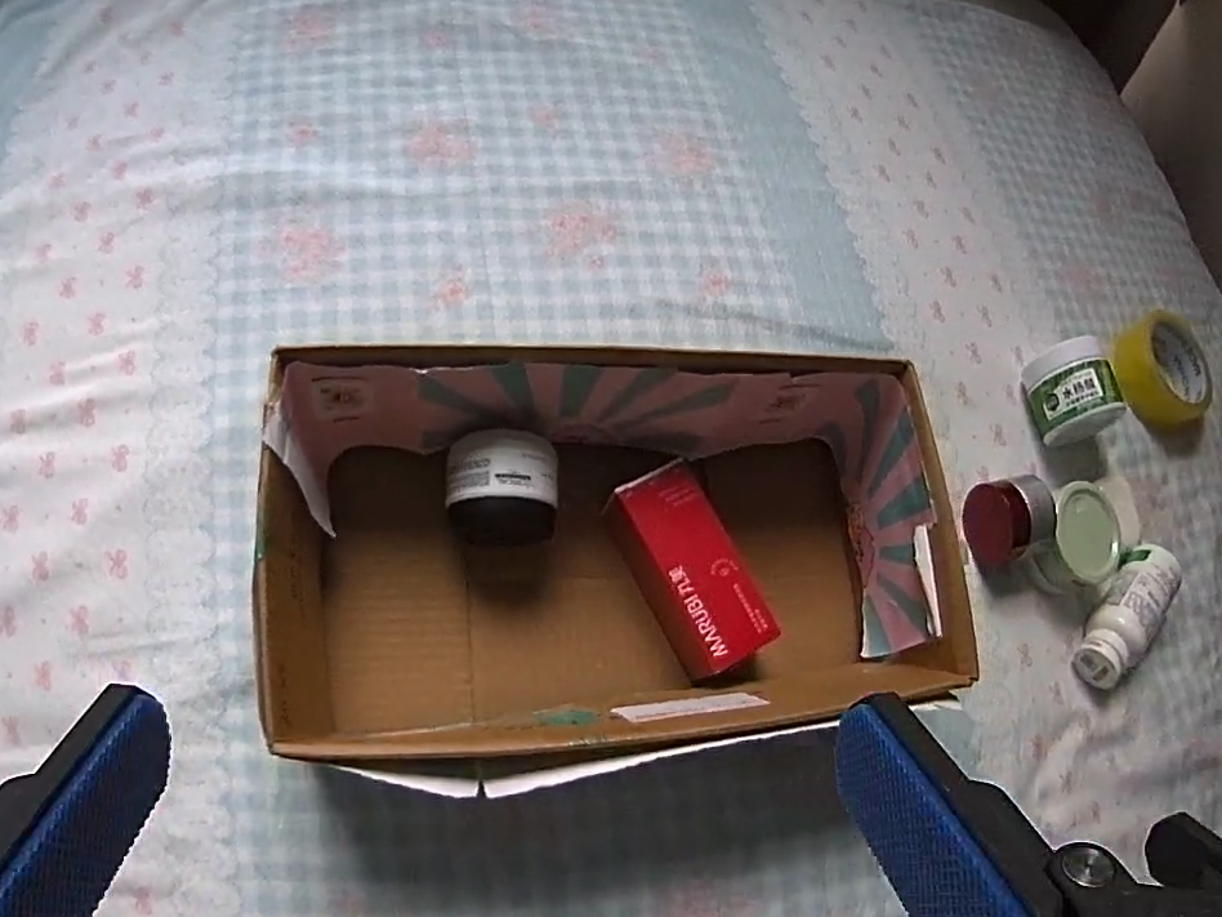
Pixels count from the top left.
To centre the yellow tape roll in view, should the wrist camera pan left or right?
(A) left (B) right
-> B
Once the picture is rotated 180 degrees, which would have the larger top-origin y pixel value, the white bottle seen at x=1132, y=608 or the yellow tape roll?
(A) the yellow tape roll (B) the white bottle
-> A
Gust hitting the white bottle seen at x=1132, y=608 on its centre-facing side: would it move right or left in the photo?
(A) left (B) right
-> B
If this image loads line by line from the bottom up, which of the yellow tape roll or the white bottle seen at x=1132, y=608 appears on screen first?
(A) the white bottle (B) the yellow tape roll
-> A
